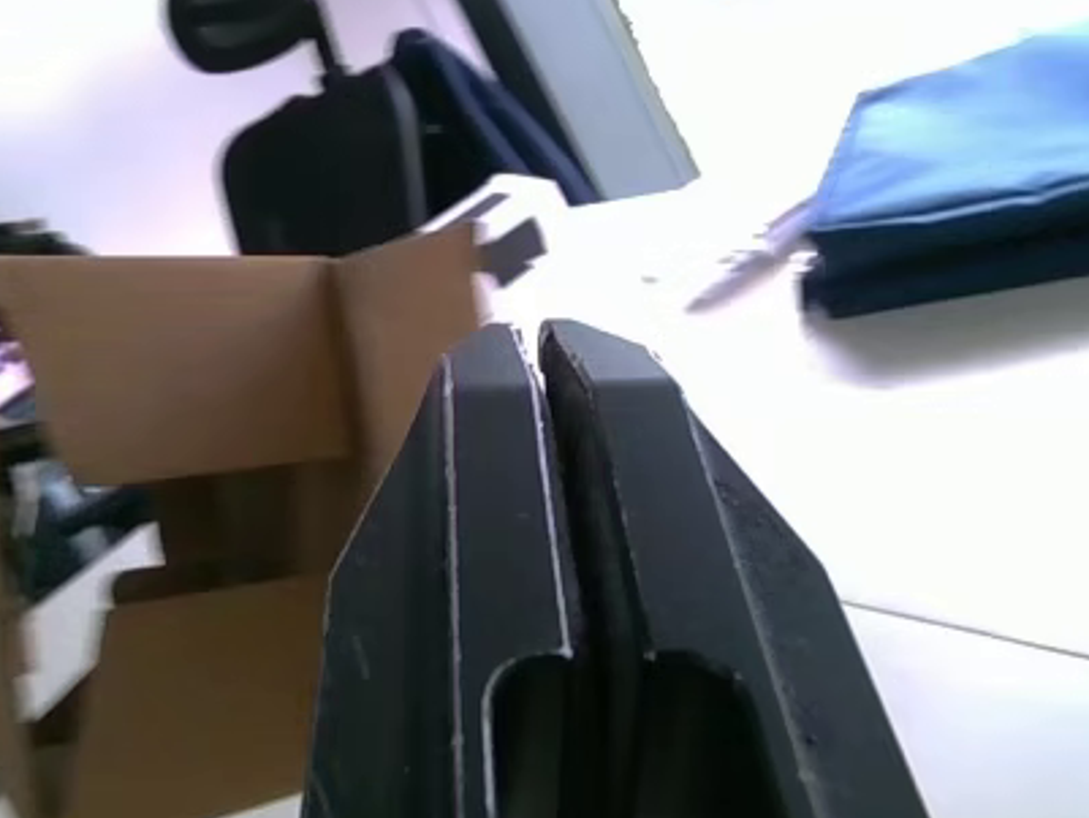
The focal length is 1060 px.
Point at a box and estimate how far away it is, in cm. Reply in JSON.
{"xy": [196, 449], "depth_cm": 17.9}
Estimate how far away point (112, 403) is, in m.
0.174
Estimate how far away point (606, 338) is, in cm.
9.1
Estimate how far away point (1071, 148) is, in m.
0.475
